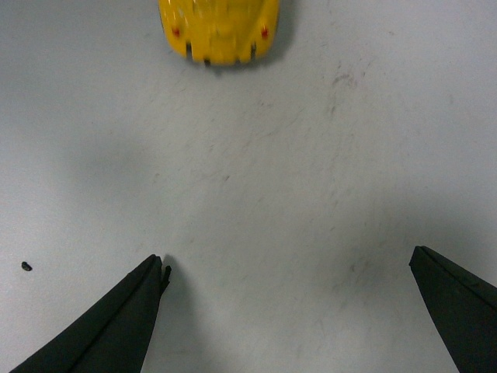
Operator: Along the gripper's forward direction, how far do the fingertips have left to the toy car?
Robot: Still 47 millimeters.
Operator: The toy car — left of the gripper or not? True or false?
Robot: true
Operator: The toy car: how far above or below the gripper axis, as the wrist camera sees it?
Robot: Nudge it 64 millimeters up.
